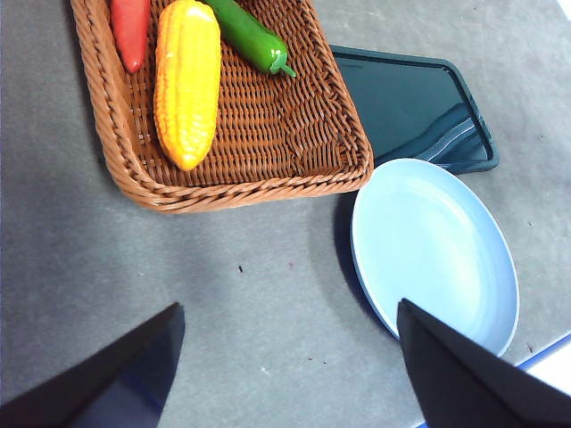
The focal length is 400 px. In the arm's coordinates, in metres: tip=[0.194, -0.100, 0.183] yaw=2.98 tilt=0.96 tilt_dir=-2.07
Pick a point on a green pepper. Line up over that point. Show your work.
Green pepper: at (251, 37)
Where the gripper would land: (178, 385)
Error right in the image ≈ 0.012 m
Error up in the image ≈ 0.268 m
Image right, in the arm's axes = (cos(yaw), sin(yaw)) = (cos(2.98), sin(2.98)) = (-0.987, 0.161)
Image up, in the arm's axes = (-sin(yaw), cos(yaw)) = (-0.161, -0.987)
Move = error right · image right + error up · image up = 0.012 · (-0.987, 0.161) + 0.268 · (-0.161, -0.987) = (-0.055, -0.263) m
Target = tip + move = (0.194, -0.100) + (-0.055, -0.263) = (0.139, -0.363) m
Length of the move = √((-0.055)² + (-0.263)²) = 0.269 m
Lined up already (within 0.02 m)? 0.269 ≥ 0.02, so no
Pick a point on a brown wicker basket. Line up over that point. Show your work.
Brown wicker basket: at (242, 191)
Where the gripper would land: (178, 385)
Error right in the image ≈ 0.010 m
Error up in the image ≈ 0.106 m
Image right, in the arm's axes = (cos(yaw), sin(yaw)) = (cos(2.98), sin(2.98)) = (-0.987, 0.161)
Image up, in the arm's axes = (-sin(yaw), cos(yaw)) = (-0.161, -0.987)
Move = error right · image right + error up · image up = 0.010 · (-0.987, 0.161) + 0.106 · (-0.161, -0.987) = (-0.027, -0.103) m
Target = tip + move = (0.194, -0.100) + (-0.027, -0.103) = (0.167, -0.203) m
Length of the move = √((-0.027)² + (-0.103)²) = 0.106 m
Lined up already (within 0.02 m)? 0.106 ≥ 0.02, so no
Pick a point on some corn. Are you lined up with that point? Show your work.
Corn: at (188, 80)
Where the gripper would land: (178, 385)
Error right in the image ≈ -0.033 m, ignoring height (the point only appears right of the landing spot because of the viewpoint)
Error up in the image ≈ 0.184 m
Image right, in the arm's axes = (cos(yaw), sin(yaw)) = (cos(2.98), sin(2.98)) = (-0.987, 0.161)
Image up, in the arm's axes = (-sin(yaw), cos(yaw)) = (-0.161, -0.987)
Move = error right · image right + error up · image up = -0.033 · (-0.987, 0.161) + 0.184 · (-0.161, -0.987) = (0.003, -0.187) m
Target = tip + move = (0.194, -0.100) + (0.003, -0.187) = (0.197, -0.287) m
Length of the move = √(0.003² + (-0.187)²) = 0.187 m
Lined up (within 0.02 m)? 0.187 ≥ 0.02, so no
